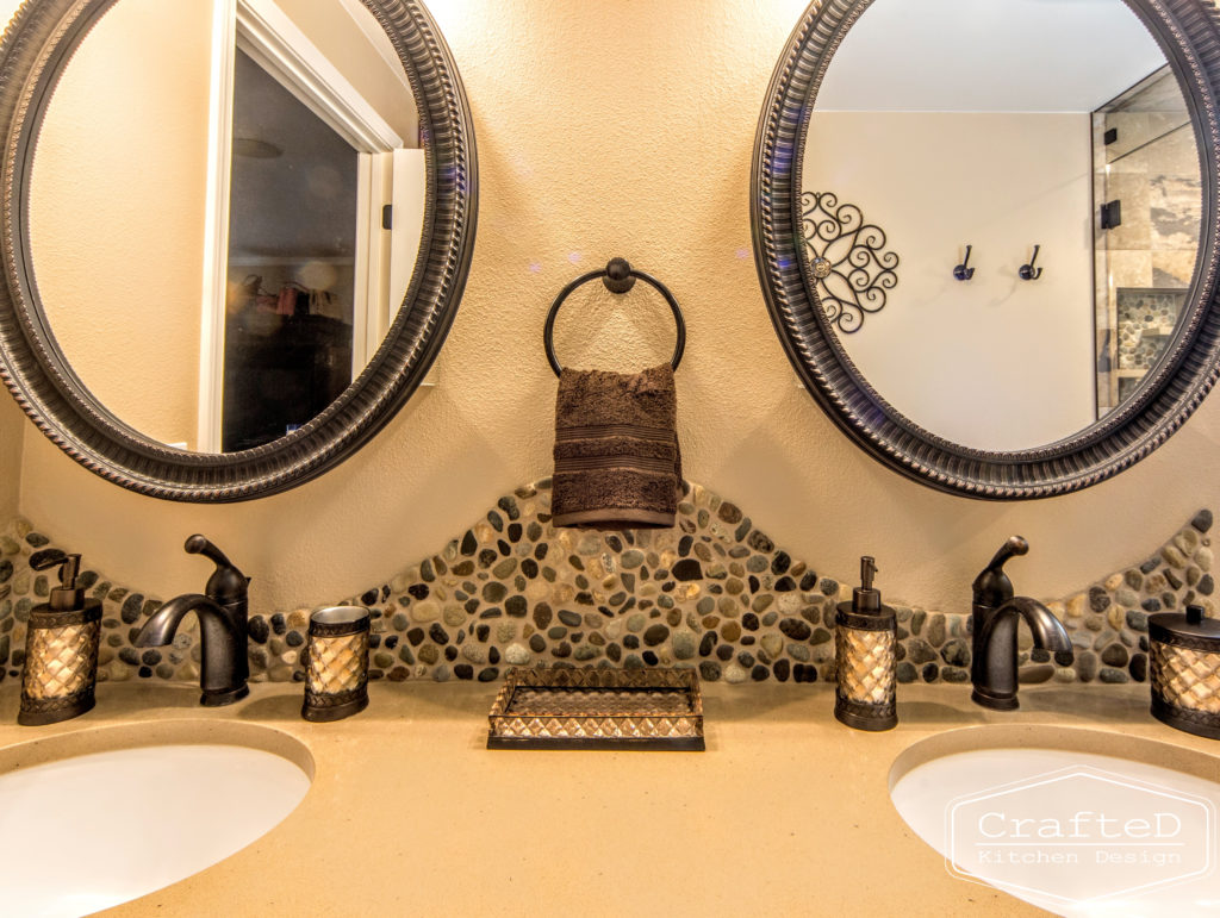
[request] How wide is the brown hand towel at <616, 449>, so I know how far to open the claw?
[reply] Somewhere near 16.7cm.
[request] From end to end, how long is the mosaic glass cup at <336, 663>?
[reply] About 12.6cm.
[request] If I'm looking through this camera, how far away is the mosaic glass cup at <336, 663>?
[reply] 80.3cm.
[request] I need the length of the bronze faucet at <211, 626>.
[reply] Roughly 19.4cm.
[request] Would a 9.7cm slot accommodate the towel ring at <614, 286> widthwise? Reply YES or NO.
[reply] NO.
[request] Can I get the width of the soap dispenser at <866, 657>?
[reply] About 6.8cm across.
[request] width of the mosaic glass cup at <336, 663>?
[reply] I'd say 6.9cm.
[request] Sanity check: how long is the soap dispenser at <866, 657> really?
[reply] My estimate is 19.0cm.
